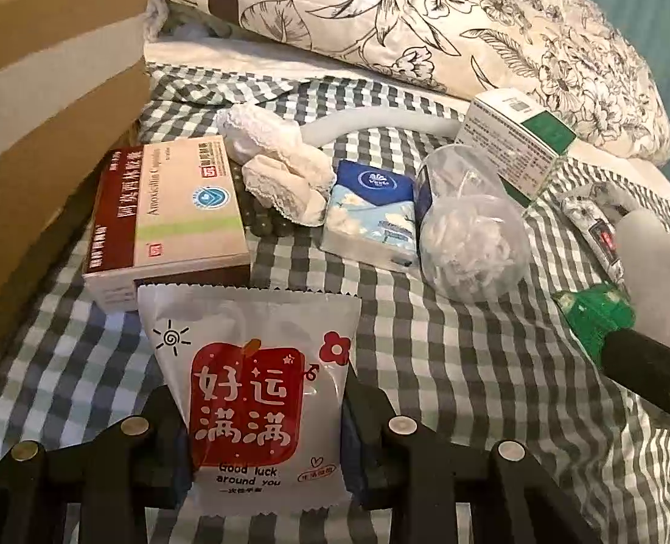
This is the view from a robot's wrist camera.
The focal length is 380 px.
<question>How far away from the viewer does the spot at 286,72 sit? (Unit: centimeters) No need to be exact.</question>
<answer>The spot at 286,72 has a depth from the camera of 39 centimetres.</answer>
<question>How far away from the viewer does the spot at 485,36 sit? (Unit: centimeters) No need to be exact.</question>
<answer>The spot at 485,36 has a depth from the camera of 37 centimetres.</answer>
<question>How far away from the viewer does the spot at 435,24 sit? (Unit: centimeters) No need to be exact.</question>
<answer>The spot at 435,24 has a depth from the camera of 36 centimetres.</answer>
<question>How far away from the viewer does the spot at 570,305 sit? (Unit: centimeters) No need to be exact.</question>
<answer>The spot at 570,305 has a depth from the camera of 23 centimetres.</answer>
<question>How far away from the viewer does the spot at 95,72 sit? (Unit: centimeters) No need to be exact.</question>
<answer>The spot at 95,72 has a depth from the camera of 13 centimetres.</answer>
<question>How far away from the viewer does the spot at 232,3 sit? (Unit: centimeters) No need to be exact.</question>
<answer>The spot at 232,3 has a depth from the camera of 33 centimetres.</answer>
